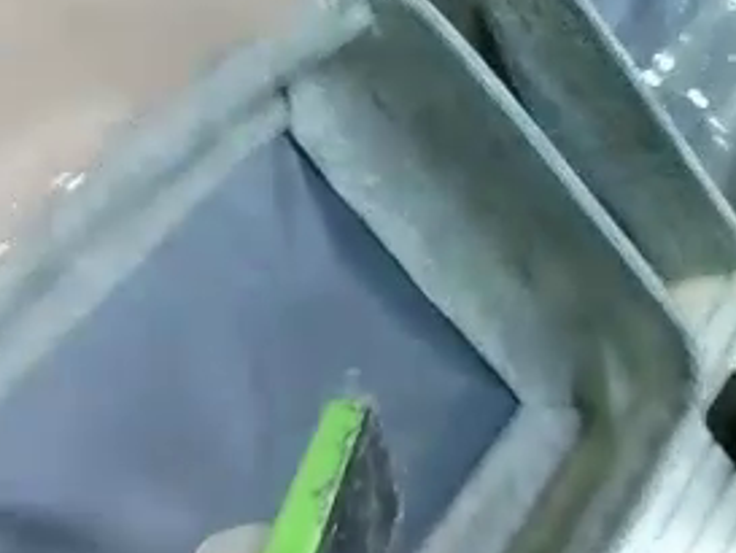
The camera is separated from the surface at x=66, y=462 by 336 mm.
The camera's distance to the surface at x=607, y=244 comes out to 378 mm.
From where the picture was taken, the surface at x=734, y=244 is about 397 mm away.
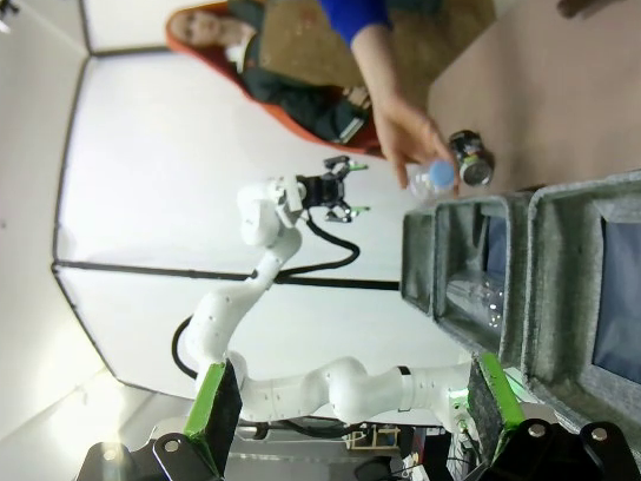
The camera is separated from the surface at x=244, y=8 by 1164 mm.
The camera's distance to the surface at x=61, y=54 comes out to 1937 mm.
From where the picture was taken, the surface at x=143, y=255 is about 1580 mm away.
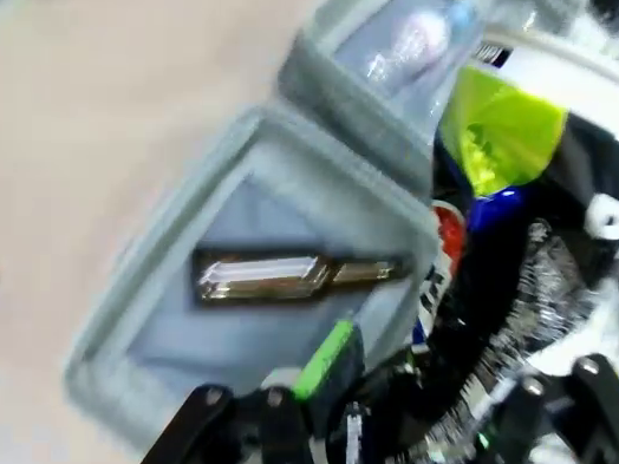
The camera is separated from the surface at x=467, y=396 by 103 mm.
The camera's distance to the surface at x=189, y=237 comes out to 381 mm.
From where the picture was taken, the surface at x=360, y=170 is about 342 mm away.
